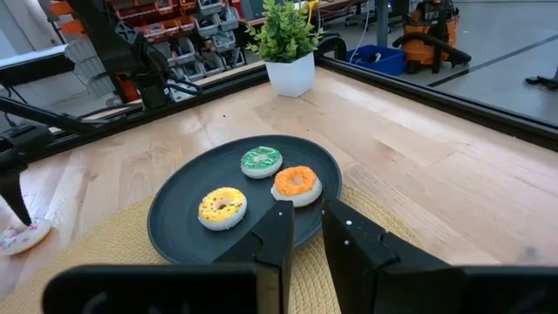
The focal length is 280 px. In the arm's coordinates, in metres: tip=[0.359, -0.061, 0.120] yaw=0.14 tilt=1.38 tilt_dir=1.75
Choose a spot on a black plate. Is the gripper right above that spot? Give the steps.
Black plate: pixel (174, 214)
Going straight down, the gripper lands: below the picture
Offset right in the picture ≈ -0.144 m
Offset up in the picture ≈ 0.133 m
Picture right, in the arm's axes = (cos(yaw), sin(yaw)) = (cos(0.14), sin(0.14)) = (0.990, 0.140)
Picture up, in the arm's axes = (-sin(yaw), cos(yaw)) = (-0.140, 0.990)
Move = offset right × picture right + offset up × picture up = -0.144 × (0.990, 0.140) + 0.133 × (-0.140, 0.990) = (-0.161, 0.112) m
Target = tip + move = (0.359, -0.061) + (-0.161, 0.112) = (0.198, 0.051) m
Length of the move = √((-0.161)² + 0.112²) = 0.196 m
Lined up (within 0.02 m)? 0.196 ≥ 0.02, so no
